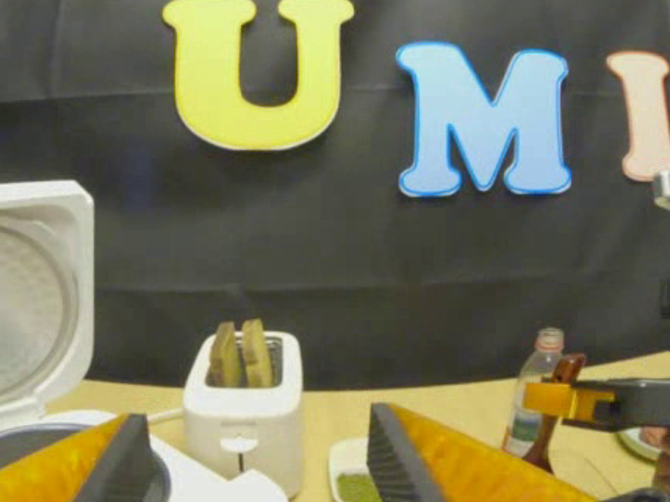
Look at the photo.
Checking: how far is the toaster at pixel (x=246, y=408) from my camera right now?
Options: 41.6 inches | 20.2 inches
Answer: 20.2 inches
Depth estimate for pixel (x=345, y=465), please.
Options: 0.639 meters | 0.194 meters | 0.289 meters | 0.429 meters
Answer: 0.639 meters
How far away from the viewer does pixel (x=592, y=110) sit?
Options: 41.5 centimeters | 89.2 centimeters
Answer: 89.2 centimeters
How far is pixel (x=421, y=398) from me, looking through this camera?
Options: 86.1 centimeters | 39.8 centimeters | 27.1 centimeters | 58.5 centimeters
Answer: 86.1 centimeters
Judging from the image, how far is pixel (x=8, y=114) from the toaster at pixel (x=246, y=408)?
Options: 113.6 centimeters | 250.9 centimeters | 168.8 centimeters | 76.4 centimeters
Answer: 76.4 centimeters
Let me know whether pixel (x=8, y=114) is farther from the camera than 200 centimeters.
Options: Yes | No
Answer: No
